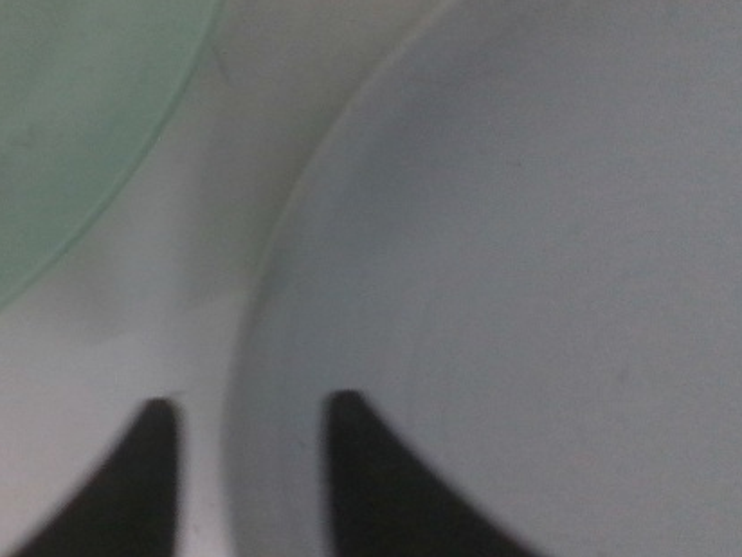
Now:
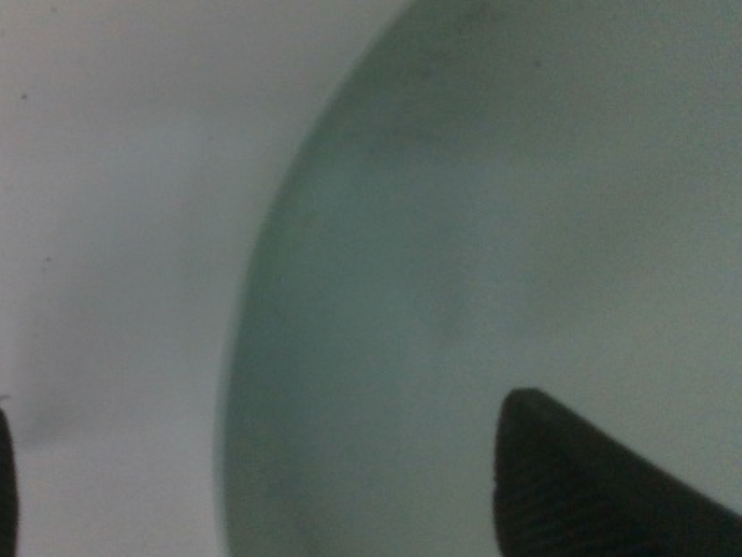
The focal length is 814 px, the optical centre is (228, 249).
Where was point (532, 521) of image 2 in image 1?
on the gripper
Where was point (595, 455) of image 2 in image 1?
on the gripper
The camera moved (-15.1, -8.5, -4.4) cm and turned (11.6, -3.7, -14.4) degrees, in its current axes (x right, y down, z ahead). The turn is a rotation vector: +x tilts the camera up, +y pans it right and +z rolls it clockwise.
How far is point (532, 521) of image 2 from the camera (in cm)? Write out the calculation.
Match in image 1: it moves with the camera, so can't triangulate
Estimated depth: about 10.7 cm
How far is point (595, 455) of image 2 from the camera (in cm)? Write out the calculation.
Match in image 1: it moves with the camera, so can't triangulate
Estimated depth: about 9.5 cm
